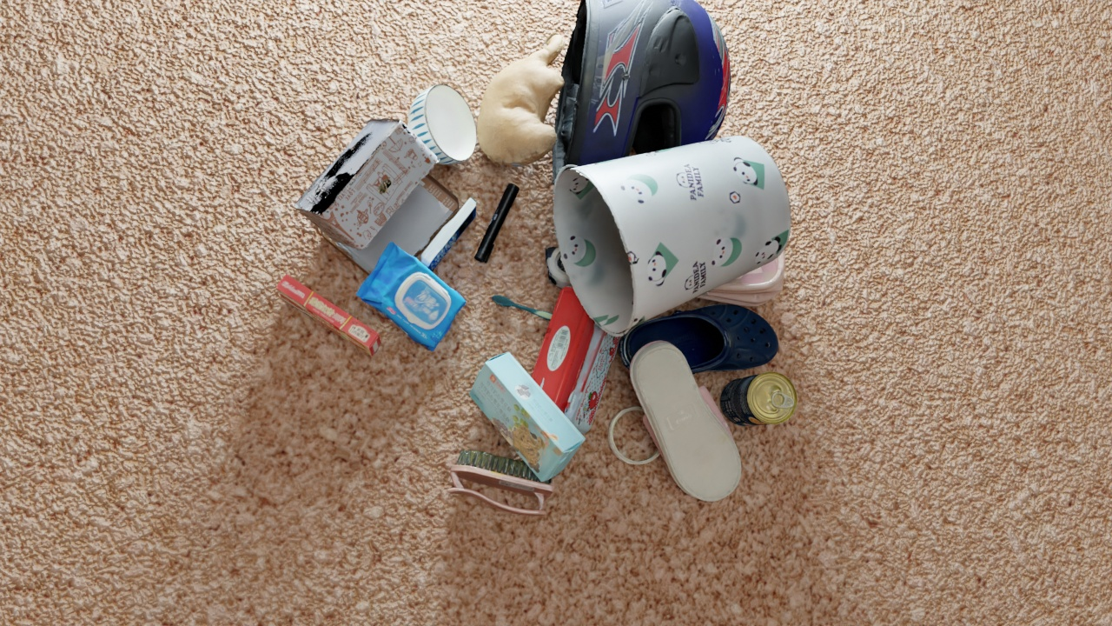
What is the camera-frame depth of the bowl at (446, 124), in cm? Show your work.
Opposite edges: (417, 95), (472, 154)
True span across the line of sight ≈ 12.0 cm
Span in pixels = √((472 − 417)² + (154 − 95)²) = 81 px
Focal length ≈ 800 px
Distance = focal length × true span ÷ span in pixels = 800 × 12.0 ÷ 81 = 118.5 cm
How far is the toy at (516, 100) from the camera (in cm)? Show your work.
Opposite edges: (552, 35), (536, 160)
True span across the line of sight ≈ 19.3 cm
Span in pixels = √((552 − 536)² + (160 − 35)²) = 126 px
Distance = focal length × true span ÷ span in pixels = 800 × 19.3 ÷ 126 = 122.5 cm
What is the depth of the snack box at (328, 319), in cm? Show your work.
Opposite edges: (279, 282), (378, 346)
True span across the line of sight ≈ 16.6 cm
Span in pixels = √((378 − 279)² + (346 − 282)²) = 118 px
Distance = focal length × true span ÷ span in pixels = 800 × 16.6 ÷ 118 = 112.5 cm
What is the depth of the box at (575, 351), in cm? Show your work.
Opposite edges: (566, 287), (585, 433)
True span across the line of sight ≈ 21.7 cm
Span in pixels = √((585 − 566)² + (433 − 287)²) = 147 px
Distance = focal length × true span ÷ span in pixels = 800 × 21.7 ÷ 147 = 118.1 cm
